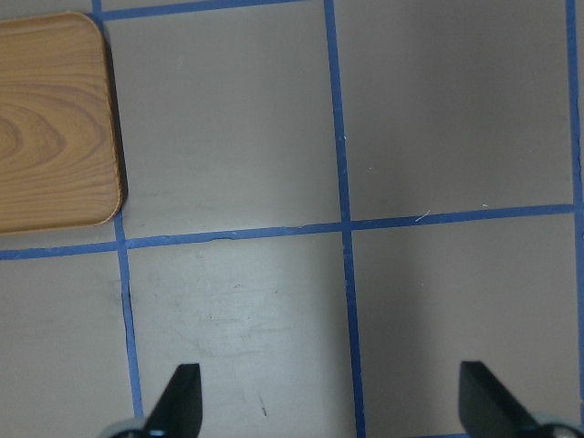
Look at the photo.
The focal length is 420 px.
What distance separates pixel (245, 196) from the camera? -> 44.9 cm
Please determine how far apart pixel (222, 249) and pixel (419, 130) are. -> 24.3 cm
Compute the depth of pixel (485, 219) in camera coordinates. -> 44.3 cm
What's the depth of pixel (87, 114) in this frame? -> 44.5 cm
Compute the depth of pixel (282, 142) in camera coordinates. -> 44.5 cm
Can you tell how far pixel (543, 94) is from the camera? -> 43.3 cm
